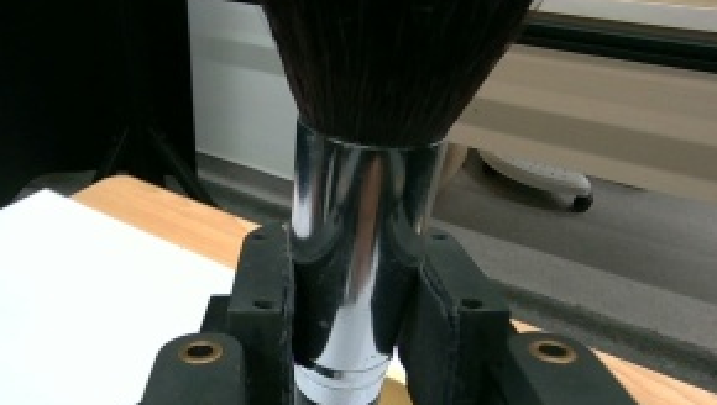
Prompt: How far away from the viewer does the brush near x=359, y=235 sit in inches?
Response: 3.2in

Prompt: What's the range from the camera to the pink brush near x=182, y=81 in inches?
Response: I can't see the pink brush here.

